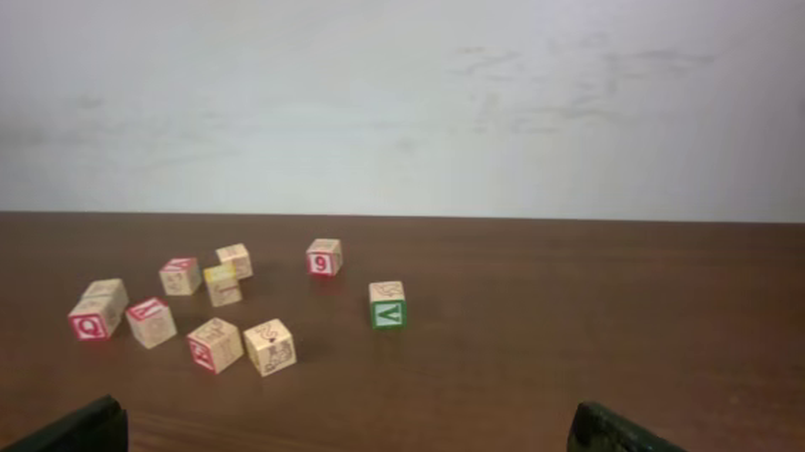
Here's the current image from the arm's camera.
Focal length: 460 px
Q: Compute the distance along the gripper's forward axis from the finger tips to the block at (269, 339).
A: ~232 millimeters.
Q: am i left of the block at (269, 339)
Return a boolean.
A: False
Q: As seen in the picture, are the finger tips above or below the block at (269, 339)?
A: Below.
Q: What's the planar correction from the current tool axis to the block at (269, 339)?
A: Left by 62 millimeters, down by 141 millimeters.
